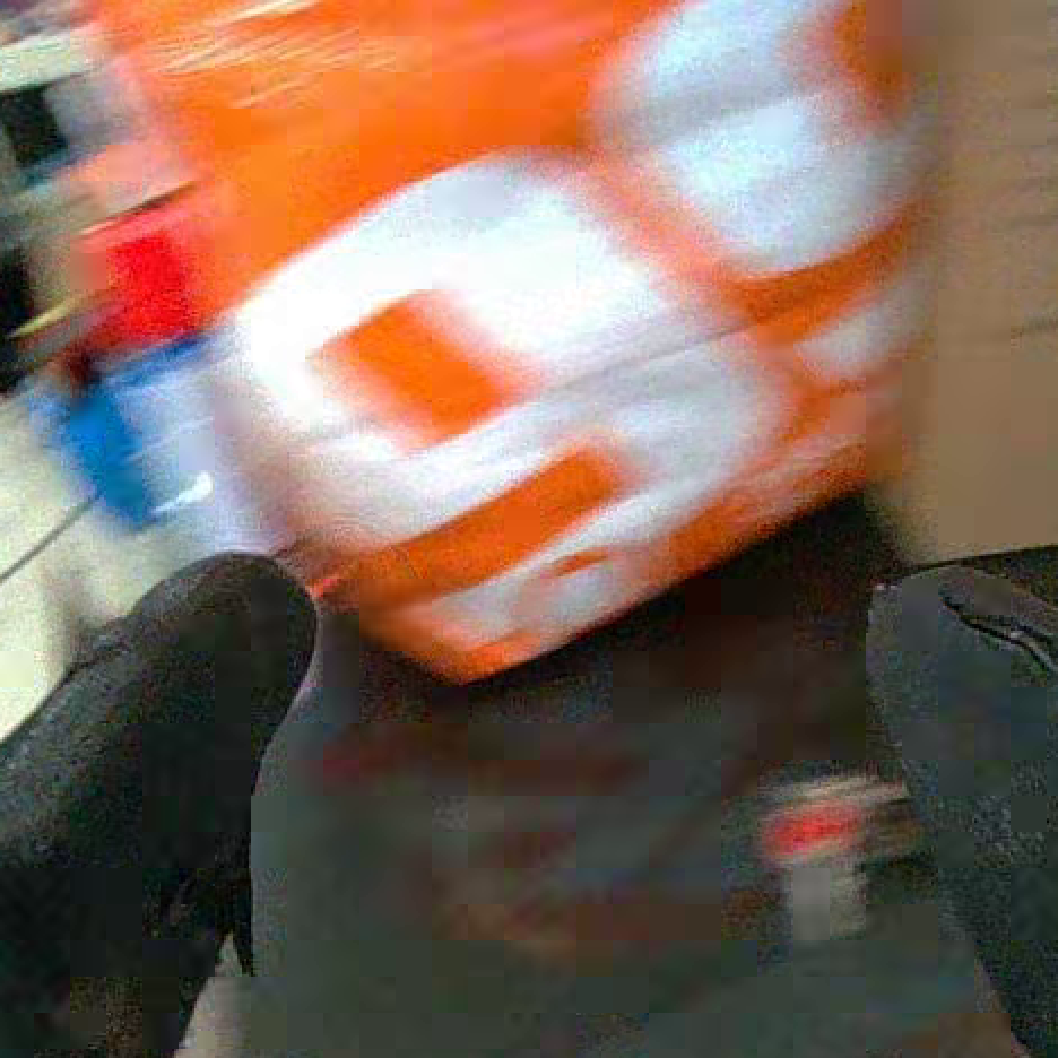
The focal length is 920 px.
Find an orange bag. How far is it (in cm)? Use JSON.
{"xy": [561, 270], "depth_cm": 32.8}
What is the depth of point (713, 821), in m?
0.370
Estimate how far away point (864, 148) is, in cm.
34.4
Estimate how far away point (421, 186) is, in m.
0.306
